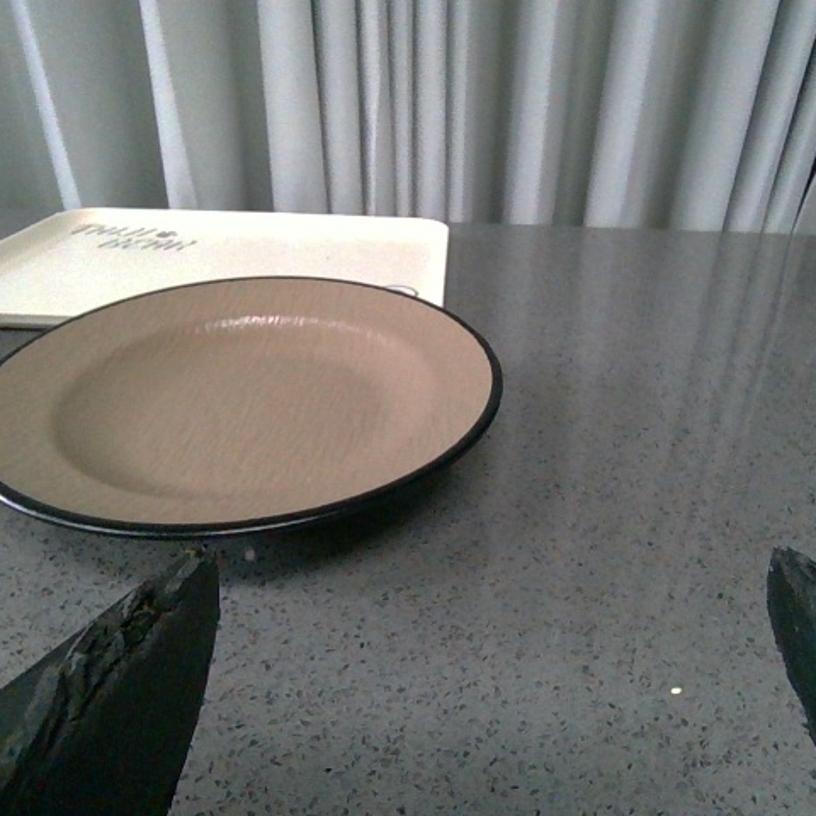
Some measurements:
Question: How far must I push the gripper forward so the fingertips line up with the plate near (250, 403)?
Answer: Close to 22 centimeters.

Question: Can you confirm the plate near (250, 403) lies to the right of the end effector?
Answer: no

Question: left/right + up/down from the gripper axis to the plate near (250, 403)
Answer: Go 10 centimeters to the left and 9 centimeters down.

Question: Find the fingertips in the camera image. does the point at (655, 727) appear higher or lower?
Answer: The point at (655, 727) is lower in the camera image.

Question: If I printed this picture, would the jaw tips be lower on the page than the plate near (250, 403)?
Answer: Yes.

